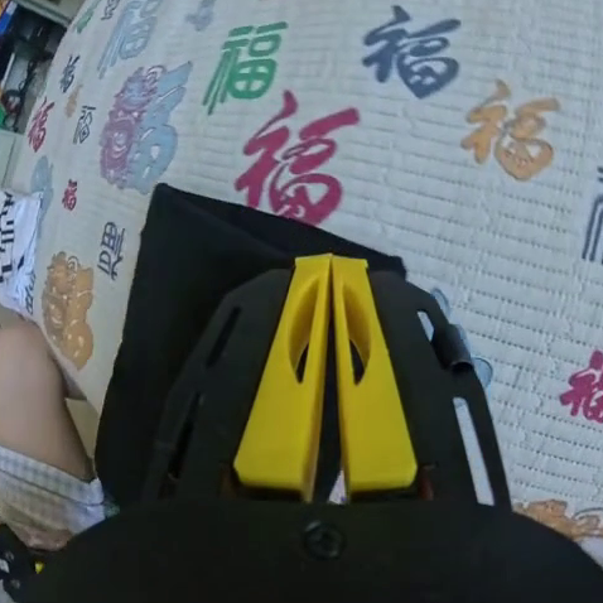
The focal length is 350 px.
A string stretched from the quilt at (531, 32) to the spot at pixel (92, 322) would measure 59 centimetres.
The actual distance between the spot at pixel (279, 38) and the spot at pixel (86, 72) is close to 43 centimetres.
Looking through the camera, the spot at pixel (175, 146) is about 35 centimetres away.
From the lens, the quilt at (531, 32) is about 18 centimetres away.
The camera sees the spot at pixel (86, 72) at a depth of 48 centimetres.
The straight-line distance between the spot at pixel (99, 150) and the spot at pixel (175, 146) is 18 centimetres.
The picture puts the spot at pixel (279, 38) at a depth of 28 centimetres.
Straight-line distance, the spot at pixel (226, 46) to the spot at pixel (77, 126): 34 centimetres.
